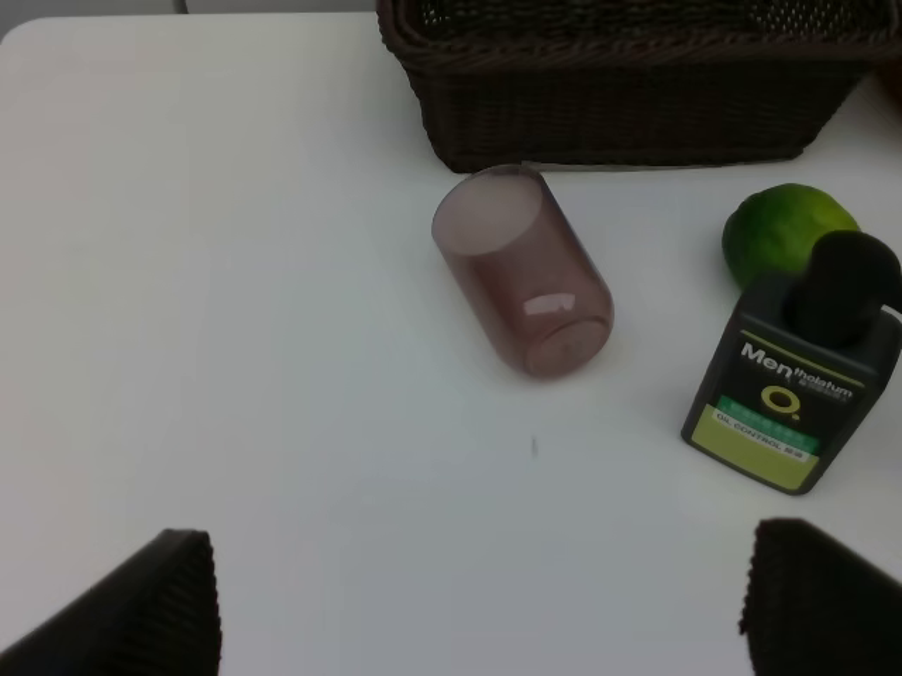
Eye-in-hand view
Question: Measuring horizontal pixel position from the image's left edge, is the mauve cup farther from that edge than the dark green black-capped bottle located at (x=797, y=387)?
Answer: No.

Question: After a horizontal flip of the picture, would the green fruit located at (x=785, y=230) sit further to the left or right than the mauve cup?
Answer: Left.

Question: Would a small leftward step of the gripper, as seen by the wrist camera, shrink its side-to-side gap to the dark green black-capped bottle located at (x=797, y=387)?
Answer: No.

